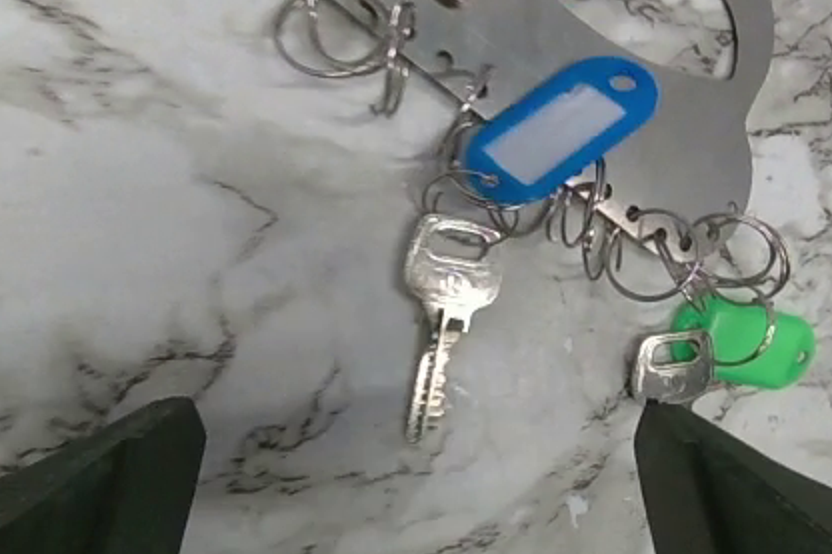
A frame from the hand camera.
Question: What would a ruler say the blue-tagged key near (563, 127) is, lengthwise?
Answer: I make the blue-tagged key near (563, 127) about 1.9 inches.

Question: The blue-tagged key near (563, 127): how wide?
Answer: 0.8 inches or so.

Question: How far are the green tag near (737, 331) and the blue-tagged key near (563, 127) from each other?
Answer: About 3.2 inches apart.

